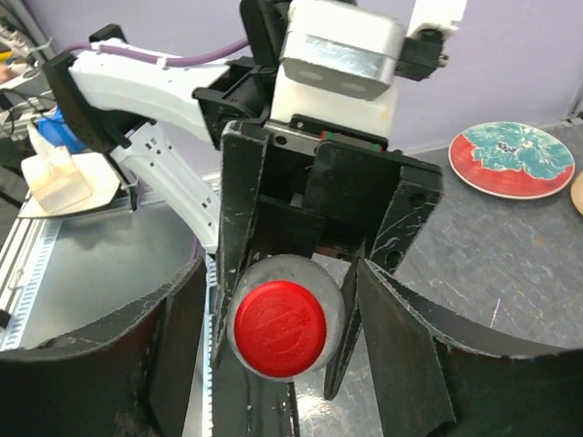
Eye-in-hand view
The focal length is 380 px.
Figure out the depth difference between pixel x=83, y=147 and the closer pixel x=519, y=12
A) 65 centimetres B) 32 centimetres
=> B)
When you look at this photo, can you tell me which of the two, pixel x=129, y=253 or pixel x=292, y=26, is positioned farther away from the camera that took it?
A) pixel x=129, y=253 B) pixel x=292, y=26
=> A)
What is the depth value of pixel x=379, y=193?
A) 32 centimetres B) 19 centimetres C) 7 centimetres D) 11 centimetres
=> B)
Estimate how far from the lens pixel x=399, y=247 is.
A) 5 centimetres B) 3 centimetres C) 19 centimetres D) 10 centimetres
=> C)
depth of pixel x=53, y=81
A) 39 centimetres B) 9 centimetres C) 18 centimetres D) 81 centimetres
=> A)
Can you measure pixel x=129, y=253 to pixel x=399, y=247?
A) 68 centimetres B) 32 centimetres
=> A)
